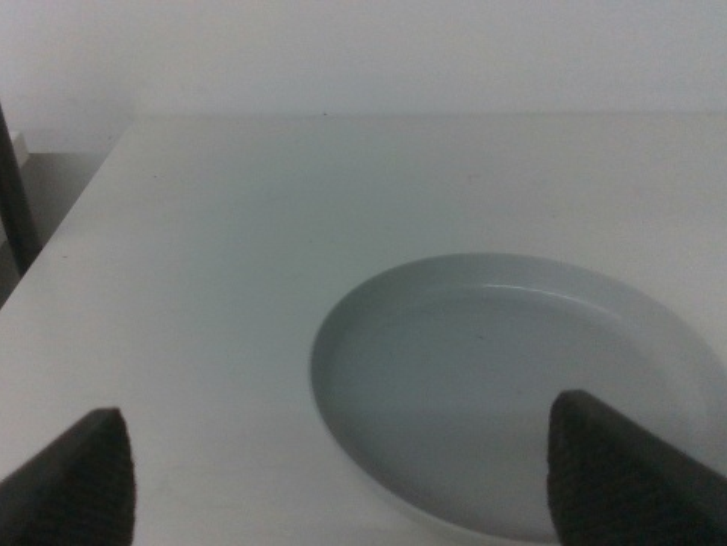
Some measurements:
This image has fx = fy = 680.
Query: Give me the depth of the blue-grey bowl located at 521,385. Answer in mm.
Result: 326 mm.
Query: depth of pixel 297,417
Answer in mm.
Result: 310 mm.
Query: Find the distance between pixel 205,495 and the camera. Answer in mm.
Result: 274 mm.
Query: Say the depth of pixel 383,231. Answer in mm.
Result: 446 mm.
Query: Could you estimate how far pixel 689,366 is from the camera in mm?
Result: 323 mm.
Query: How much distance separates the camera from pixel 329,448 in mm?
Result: 295 mm.
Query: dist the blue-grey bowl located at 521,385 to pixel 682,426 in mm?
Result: 68 mm.
